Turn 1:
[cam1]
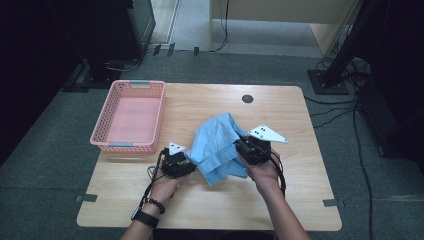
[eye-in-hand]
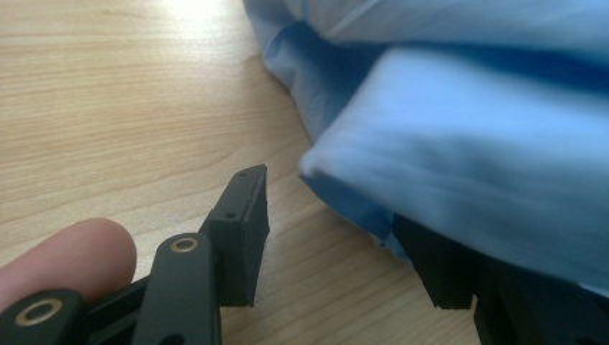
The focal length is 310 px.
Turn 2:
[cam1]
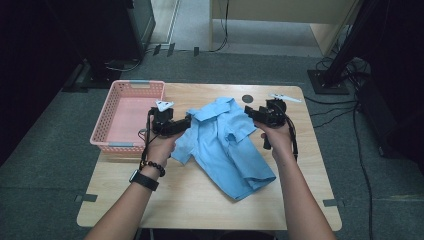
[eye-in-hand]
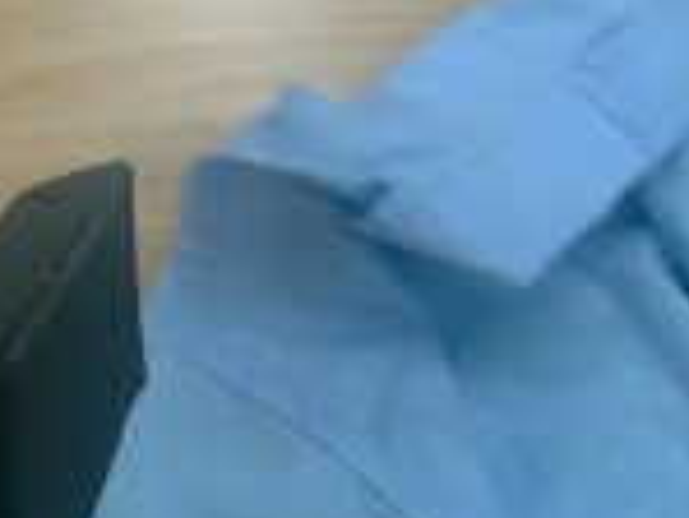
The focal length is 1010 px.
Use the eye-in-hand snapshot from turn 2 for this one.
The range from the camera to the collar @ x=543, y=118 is 27.7 cm.
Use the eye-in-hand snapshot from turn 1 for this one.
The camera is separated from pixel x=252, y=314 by 10.0 cm.
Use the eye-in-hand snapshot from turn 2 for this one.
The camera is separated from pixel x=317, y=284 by 25.8 cm.
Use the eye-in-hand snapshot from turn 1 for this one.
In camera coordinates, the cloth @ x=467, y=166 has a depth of 5.8 cm.
